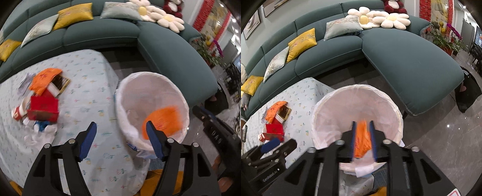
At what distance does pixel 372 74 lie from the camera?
1.002 metres

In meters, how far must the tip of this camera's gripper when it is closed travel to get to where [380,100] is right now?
0.175

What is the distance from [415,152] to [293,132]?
0.361 meters

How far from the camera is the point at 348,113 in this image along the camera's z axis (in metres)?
0.382

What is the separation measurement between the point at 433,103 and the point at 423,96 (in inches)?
3.29

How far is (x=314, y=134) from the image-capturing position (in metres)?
0.213

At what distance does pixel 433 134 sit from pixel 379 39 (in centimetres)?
90.7

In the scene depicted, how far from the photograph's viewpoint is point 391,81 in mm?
491

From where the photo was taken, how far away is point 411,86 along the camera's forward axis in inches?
15.78

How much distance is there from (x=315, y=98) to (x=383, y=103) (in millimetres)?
256

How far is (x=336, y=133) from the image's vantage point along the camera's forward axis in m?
0.339

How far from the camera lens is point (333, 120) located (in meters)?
0.335

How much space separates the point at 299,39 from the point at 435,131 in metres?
1.708

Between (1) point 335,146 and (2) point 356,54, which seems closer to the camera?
(1) point 335,146

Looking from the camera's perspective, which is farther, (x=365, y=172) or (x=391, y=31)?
(x=391, y=31)

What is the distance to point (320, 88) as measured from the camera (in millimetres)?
406

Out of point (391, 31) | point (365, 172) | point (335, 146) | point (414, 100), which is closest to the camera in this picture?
point (335, 146)

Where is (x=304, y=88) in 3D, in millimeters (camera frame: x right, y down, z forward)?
(-273, -61, 375)

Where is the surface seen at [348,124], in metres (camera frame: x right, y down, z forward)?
(-0.061, 0.105, 0.409)

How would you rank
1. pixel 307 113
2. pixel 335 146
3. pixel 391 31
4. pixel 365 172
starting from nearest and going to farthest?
pixel 335 146, pixel 365 172, pixel 307 113, pixel 391 31

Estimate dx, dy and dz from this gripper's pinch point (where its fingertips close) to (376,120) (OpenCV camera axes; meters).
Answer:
(0.061, 0.044, 0.261)

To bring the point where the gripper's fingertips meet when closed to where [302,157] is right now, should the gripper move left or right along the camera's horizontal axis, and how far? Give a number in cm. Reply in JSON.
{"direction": "left", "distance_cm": 5.1}

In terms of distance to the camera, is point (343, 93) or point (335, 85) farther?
point (335, 85)

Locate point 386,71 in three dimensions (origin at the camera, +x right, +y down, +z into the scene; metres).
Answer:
(0.144, -0.177, 0.512)

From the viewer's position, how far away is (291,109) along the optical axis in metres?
0.316

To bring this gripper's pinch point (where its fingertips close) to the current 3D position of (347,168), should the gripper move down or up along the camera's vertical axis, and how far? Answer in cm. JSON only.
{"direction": "down", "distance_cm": 11.3}

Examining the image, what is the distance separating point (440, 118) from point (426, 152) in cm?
34.7
